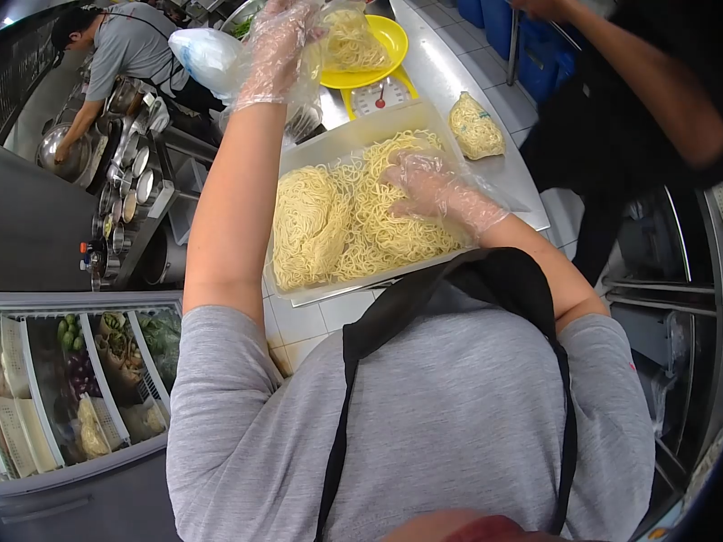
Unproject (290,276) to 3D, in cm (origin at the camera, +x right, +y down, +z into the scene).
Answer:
(-11.4, 0.9, 43.5)

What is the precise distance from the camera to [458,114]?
37.6 centimetres

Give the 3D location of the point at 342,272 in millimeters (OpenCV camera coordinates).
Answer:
(-32, 2, 475)

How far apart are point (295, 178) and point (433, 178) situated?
0.221 metres

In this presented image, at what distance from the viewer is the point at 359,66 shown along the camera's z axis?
31.5cm

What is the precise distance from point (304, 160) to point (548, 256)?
17.01 inches

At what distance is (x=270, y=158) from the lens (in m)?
0.227

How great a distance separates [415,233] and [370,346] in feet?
0.782

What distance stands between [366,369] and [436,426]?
0.214 ft

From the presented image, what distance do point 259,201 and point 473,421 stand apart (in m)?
0.239

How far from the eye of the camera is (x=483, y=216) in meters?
0.288

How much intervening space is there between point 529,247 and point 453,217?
0.097 metres

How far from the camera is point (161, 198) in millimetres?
704

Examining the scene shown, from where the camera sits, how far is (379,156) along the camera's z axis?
1.432 feet

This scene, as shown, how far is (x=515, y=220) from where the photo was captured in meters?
0.281

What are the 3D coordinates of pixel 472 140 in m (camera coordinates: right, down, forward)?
(0.174, -0.199, 0.369)

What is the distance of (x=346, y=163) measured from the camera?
490mm

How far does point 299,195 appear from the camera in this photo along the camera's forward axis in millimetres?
423
